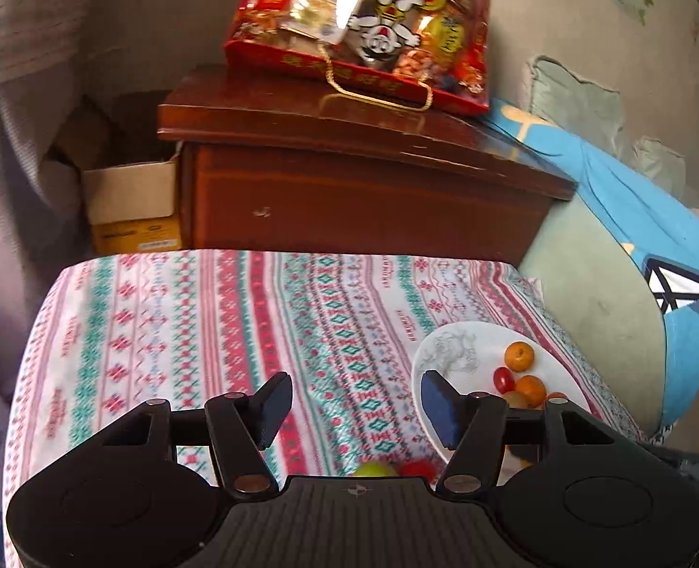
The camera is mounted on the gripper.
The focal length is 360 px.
> Tell me: the red snack bag located at (367,28) or the plate located at (458,345), which is nearer the camera?
The plate
> Please estimate how far the red snack bag located at (367,28) lies from the plate located at (458,345). Report lengths in centimetres.
41.2 centimetres
> Guess how far the green fruit located at (372,470) is from the lens. Report lengths in centimetres.
20.4 centimetres
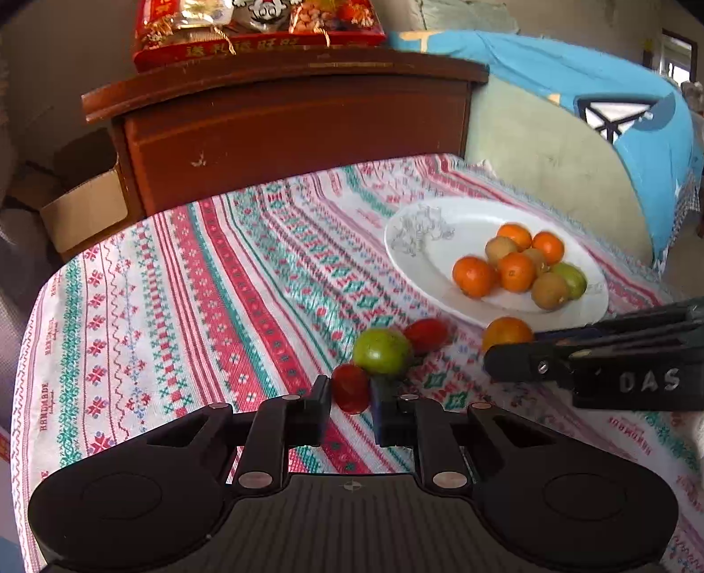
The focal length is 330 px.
> Tell me: the patterned tablecloth located at (175,285) or the small red tomato located at (349,388), which is nearer the camera?
The small red tomato
> Please estimate how far the patterned tablecloth located at (175,285) lies from the small red tomato located at (349,388). Report lengths in centimetres.
17.4 centimetres
> Guess how far the spot at (581,161) is from the lens. Report lengths in centimetres.
32.2 centimetres
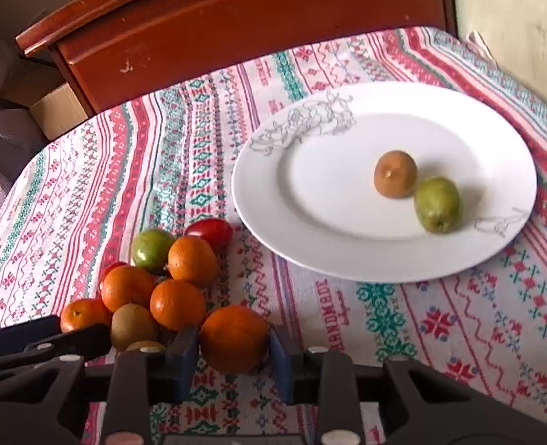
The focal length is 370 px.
> Tell me: the spot at (191,82) or the orange located at (233,338), which is nearer the camera?
The orange located at (233,338)
> Please estimate how far the brown kiwi located at (394,174) lies from the orange located at (233,338). Report lengths in centimetres.
12.9 centimetres
> Guess how far the spot at (377,204) is from the lens. Report lengths in centimetres.
21.5 centimetres
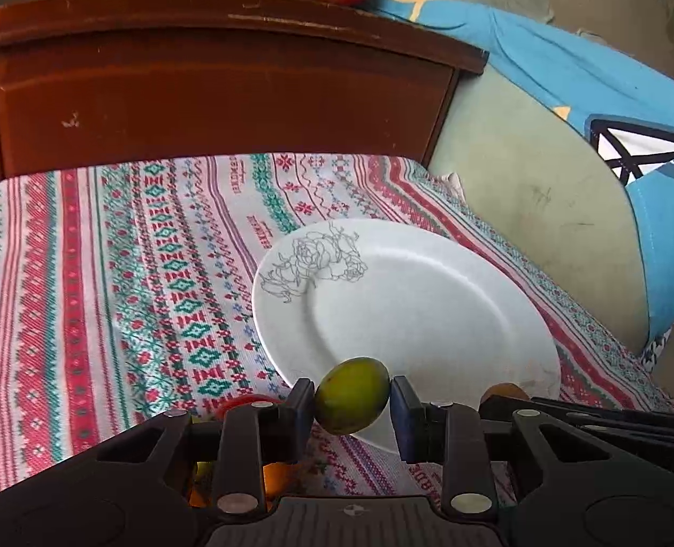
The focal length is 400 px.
> Tell me: the green fruit located at (353,395) or the spot at (618,356), which is nearer the camera?
The green fruit located at (353,395)
> Please estimate how far the spot at (199,201) lies from the green fruit located at (353,395). Report lengths in centimetres.
21.9 centimetres
> Guess how far the spot at (54,420) is from the lens. Report lengths in centimetres.
14.1 centimetres
